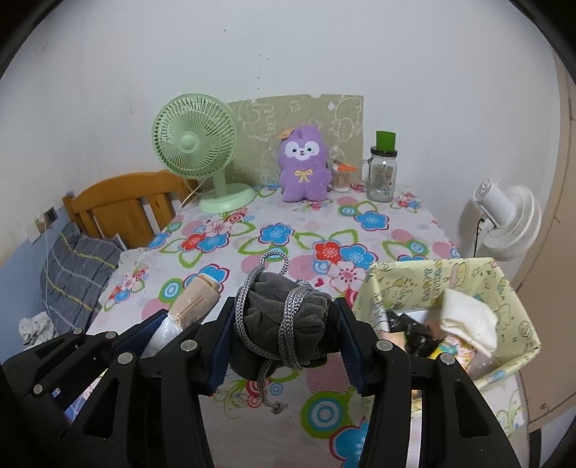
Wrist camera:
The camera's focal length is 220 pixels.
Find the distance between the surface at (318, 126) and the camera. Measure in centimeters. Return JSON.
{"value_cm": 57.9}

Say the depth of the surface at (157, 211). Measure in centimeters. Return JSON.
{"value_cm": 77.6}

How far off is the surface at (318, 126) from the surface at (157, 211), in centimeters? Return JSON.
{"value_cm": 67.6}

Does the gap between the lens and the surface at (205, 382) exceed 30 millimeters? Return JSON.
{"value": true}

